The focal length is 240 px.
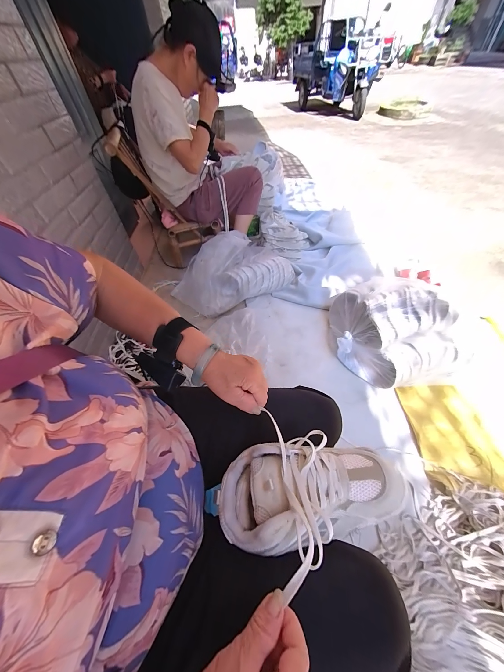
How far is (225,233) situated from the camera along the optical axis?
1.095 m

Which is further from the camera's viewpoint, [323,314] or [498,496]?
[323,314]

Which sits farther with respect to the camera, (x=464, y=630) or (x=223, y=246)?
(x=223, y=246)

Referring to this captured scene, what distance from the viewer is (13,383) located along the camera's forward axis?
0.545 ft

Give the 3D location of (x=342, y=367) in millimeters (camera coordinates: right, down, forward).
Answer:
(347, 122, 910)

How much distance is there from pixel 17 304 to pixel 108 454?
5.44 inches

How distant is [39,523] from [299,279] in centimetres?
117.0

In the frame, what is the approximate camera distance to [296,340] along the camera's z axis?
999mm

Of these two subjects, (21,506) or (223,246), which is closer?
(21,506)

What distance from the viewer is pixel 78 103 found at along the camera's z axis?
1253mm

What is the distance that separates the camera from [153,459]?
26.5cm

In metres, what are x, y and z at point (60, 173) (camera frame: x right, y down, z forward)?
(-0.643, -0.545, 0.794)

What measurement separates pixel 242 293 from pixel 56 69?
1.415 meters

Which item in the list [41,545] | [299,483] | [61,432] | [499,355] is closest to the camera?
[41,545]

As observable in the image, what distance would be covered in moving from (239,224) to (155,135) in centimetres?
59.8

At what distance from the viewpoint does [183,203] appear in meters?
1.158

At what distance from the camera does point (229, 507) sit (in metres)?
0.288

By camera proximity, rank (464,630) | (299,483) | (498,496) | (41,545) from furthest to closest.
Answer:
(498,496) > (464,630) > (299,483) > (41,545)

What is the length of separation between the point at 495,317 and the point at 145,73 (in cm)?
171.0

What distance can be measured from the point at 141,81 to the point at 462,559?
167.6cm

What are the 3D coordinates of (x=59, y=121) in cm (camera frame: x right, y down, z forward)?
(-66.1, -73.7, 81.1)

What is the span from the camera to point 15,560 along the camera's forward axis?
133 millimetres

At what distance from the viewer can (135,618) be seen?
199mm
